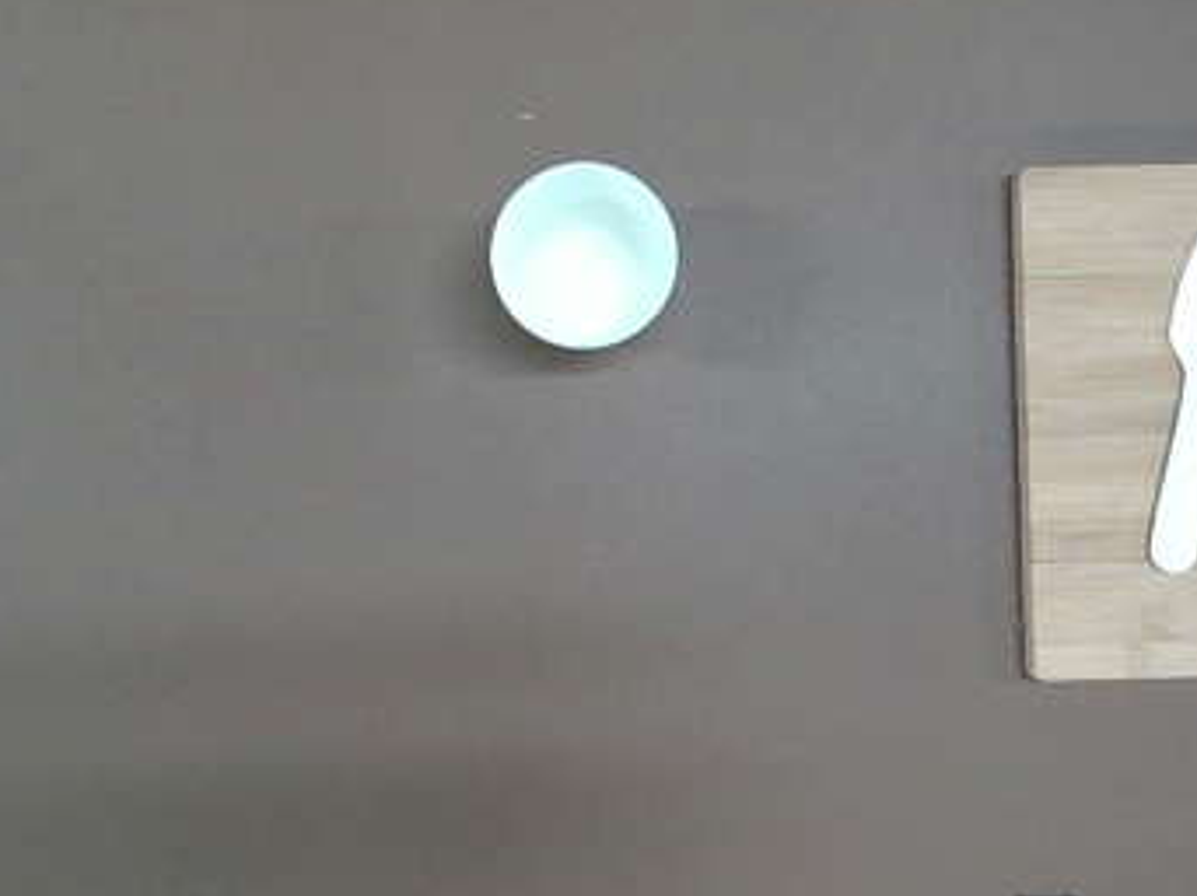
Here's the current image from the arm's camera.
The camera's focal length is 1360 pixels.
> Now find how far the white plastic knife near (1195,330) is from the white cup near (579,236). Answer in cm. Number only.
28.7
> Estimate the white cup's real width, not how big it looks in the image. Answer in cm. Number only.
7.7
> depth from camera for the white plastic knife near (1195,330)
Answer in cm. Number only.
62.6
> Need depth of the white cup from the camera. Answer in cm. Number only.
57.8
